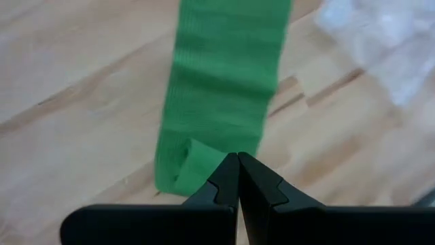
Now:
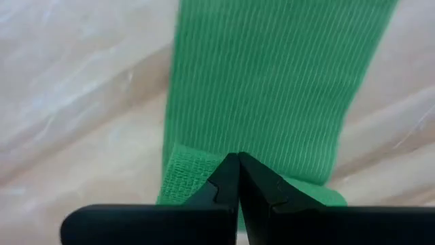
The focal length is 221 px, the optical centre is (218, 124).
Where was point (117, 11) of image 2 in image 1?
[123, 155]
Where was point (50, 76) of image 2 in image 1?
[78, 192]
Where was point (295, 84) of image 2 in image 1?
hidden
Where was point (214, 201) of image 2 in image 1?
on the gripper
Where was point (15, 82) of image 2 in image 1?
[54, 198]
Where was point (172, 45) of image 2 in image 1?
[153, 167]
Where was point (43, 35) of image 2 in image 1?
[77, 171]
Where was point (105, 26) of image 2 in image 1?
[115, 162]
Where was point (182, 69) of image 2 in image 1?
[158, 178]
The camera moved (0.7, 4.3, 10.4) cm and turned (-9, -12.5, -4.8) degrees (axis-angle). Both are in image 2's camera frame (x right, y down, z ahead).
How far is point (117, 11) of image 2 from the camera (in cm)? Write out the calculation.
Same point in image 1: (123, 155)
Lens distortion: small
Without the rotation = (123, 155) rotated by (9, 12.5, 4.8) degrees = (176, 114)
Disparity in y = 114 - 11 = 103 px
Pixels from centre = 114 - 124 = -10 px
Depth = (focal length * move down - pixels from centre * move ahead) / disparity = (221 * 4.3 - (-10) * 10.4) / 103 = (950.3 - (-104)) / 103 = 1054.3 / 103 = 10.2 cm
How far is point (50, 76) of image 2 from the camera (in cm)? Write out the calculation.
Same point in image 1: (78, 192)
Lens distortion: small
Without the rotation = (78, 192) rotated by (9, 12.5, 4.8) degrees = (138, 142)
Disparity in x = 138 - 50 = 88 px
Pixels from centre = 138 - 218 = -80 px
Depth = (focal length * move right - pixels from centre * move ahead) / disparity = (221 * 0.7 - (-80) * 10.4) / 88 = (154.7 - (-832)) / 88 = 986.7 / 88 = 11.2 cm
